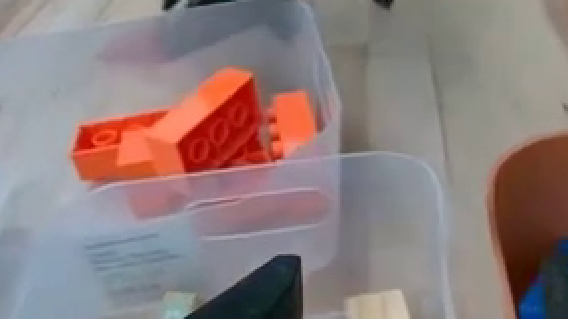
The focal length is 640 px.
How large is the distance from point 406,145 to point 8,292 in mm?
213

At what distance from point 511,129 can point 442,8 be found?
16.5cm

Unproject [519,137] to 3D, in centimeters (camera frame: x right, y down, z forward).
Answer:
(13.6, -1.3, 35.6)

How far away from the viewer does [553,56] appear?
16.39 inches

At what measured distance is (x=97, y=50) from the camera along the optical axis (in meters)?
0.378

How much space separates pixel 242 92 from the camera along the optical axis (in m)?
0.329

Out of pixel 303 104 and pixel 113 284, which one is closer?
pixel 113 284

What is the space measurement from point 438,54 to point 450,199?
0.151m

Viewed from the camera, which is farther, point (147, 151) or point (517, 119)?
point (517, 119)

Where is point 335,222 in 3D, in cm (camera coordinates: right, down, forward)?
(2.2, 2.6, 26.4)

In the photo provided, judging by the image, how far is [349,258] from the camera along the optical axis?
0.284 meters

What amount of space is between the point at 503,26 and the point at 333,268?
26.4 centimetres

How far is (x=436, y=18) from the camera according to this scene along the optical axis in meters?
0.480

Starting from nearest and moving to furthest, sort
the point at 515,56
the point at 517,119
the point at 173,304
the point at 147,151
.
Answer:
1. the point at 173,304
2. the point at 147,151
3. the point at 517,119
4. the point at 515,56

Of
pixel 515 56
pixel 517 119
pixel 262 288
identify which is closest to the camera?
pixel 262 288

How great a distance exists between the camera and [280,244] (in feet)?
0.886

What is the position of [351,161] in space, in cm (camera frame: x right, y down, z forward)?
(2.6, 0.1, 23.9)

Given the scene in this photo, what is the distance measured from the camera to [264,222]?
261 millimetres

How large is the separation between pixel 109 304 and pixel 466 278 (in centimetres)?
15.7

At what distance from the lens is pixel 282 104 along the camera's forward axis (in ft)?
1.140

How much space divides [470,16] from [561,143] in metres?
0.268

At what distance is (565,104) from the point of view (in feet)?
1.223

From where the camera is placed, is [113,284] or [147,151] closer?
[113,284]
